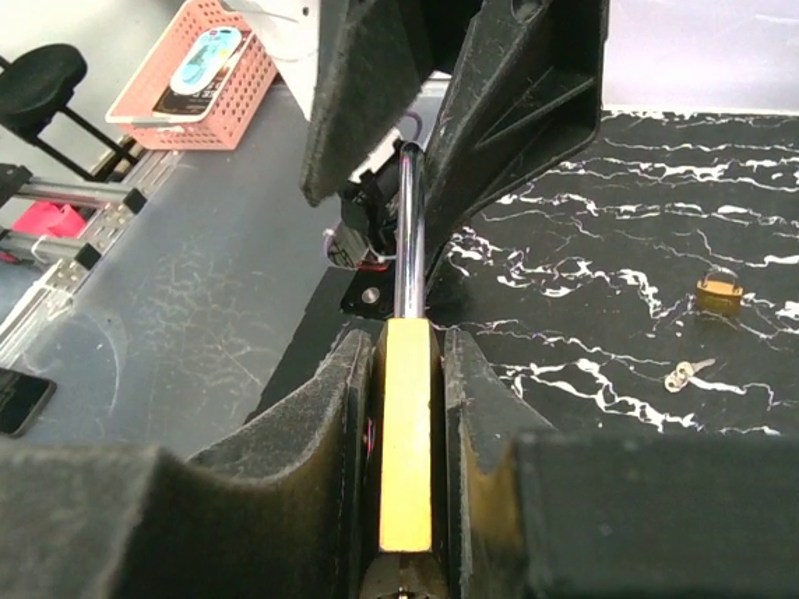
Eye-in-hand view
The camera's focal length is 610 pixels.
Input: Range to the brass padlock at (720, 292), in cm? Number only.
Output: 52.4
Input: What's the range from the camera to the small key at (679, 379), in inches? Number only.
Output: 20.4
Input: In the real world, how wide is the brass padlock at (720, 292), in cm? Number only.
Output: 3.7
